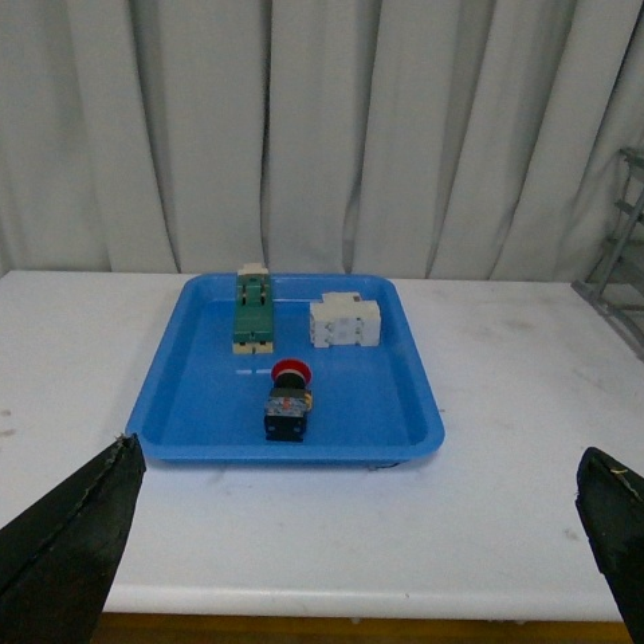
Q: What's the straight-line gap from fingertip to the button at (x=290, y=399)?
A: 0.373 m.
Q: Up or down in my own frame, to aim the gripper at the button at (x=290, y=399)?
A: Down.
